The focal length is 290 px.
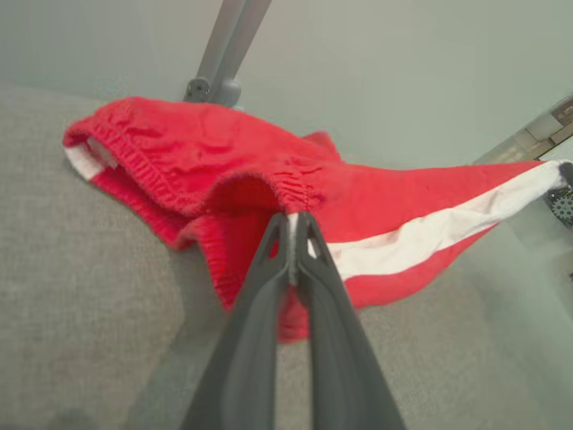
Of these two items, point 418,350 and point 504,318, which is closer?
point 418,350

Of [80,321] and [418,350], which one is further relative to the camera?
[418,350]

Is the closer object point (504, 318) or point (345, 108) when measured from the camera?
point (504, 318)

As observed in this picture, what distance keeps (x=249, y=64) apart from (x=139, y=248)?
46.7 cm

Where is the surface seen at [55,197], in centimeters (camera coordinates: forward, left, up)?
(14.3, 11.5, 0.9)

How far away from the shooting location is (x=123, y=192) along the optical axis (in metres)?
0.161

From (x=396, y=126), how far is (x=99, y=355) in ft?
2.613

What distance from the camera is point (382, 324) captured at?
212 mm

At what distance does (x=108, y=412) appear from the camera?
0.111 m

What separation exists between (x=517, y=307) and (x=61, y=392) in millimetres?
468

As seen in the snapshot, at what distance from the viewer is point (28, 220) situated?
0.131m

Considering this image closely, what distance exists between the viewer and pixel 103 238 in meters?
0.144

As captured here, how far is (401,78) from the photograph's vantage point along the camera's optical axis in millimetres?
626

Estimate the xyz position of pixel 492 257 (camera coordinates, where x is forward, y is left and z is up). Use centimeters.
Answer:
(41.4, -29.6, -6.1)

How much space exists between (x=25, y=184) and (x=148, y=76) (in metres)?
0.409

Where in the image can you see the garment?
(200,149)

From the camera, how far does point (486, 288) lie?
1.123 feet

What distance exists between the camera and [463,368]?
0.781 feet
